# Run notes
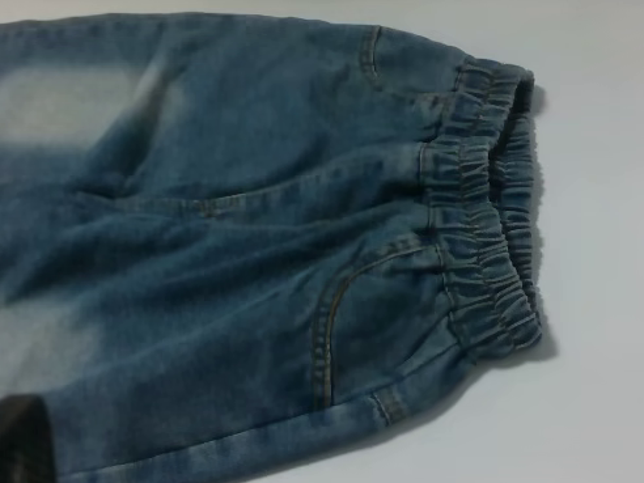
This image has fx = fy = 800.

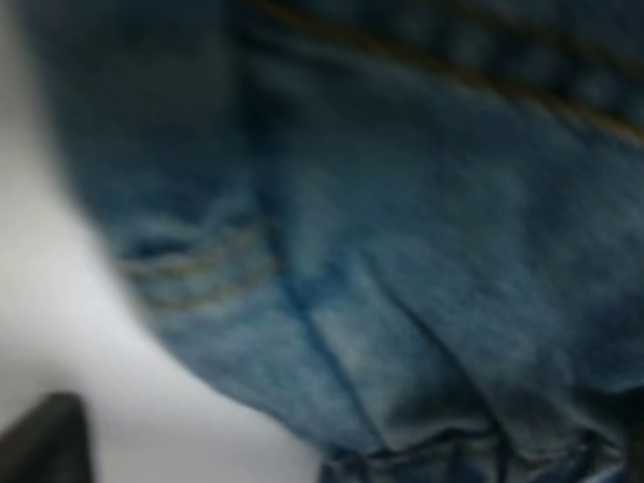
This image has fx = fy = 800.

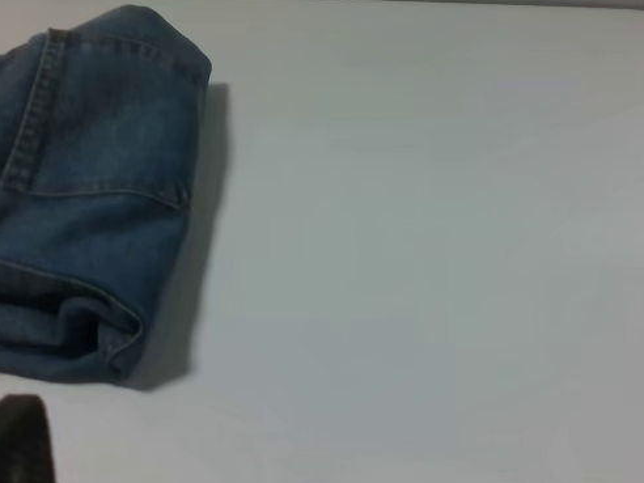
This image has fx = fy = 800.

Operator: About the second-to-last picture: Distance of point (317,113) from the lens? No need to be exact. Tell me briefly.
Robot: I'd estimate 3 inches.
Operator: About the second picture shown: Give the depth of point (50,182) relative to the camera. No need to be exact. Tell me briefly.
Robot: I'd say 4 inches.
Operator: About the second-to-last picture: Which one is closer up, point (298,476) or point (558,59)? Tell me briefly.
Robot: Point (558,59) is the nearer one.
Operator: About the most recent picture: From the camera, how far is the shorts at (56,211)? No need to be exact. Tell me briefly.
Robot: Somewhere near 18 inches.
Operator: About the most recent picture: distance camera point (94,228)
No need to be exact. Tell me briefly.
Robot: It's 18 inches away.
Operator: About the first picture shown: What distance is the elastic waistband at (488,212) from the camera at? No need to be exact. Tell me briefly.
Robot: Around 18 inches.
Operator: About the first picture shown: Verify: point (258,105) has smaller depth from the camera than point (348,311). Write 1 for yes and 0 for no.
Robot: 0
